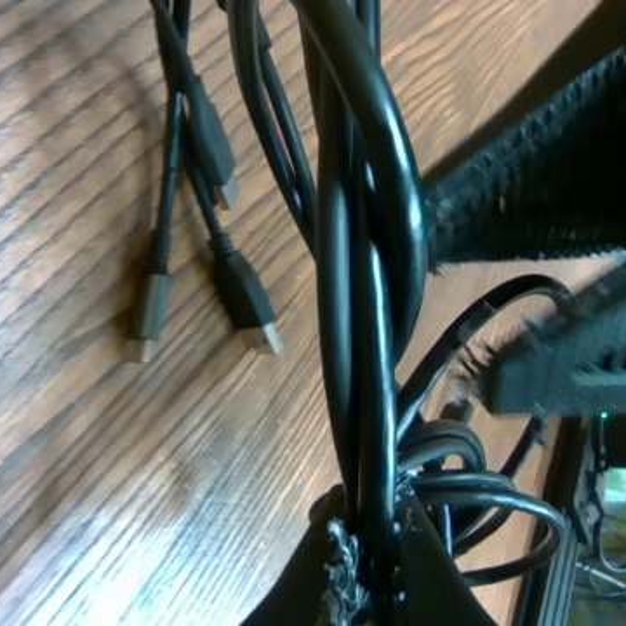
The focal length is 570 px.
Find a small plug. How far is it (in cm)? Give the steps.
Pixel: (244, 296)
Edges: (220, 247), (269, 351)
Span in the image = sqrt((269 - 220)^2 + (351 - 247)^2) = 115 px
Actual span: about 4.4 cm
Depth = focal length * actual span / span in the image = 570 * 4.4 / 115 = 21.8 cm
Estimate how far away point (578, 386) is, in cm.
9.8
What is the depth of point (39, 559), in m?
0.152
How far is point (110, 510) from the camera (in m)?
0.170
